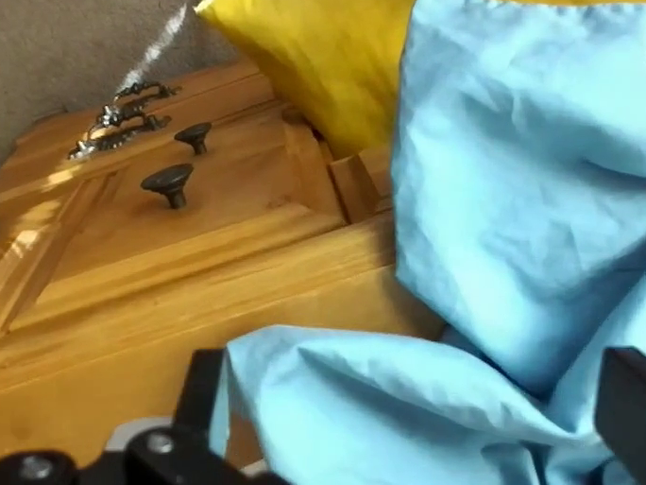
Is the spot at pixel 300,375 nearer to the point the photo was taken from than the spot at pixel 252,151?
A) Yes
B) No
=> A)
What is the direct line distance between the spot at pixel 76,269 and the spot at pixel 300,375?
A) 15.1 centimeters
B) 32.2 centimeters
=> A)
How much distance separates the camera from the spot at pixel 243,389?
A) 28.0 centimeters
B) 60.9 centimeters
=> A)
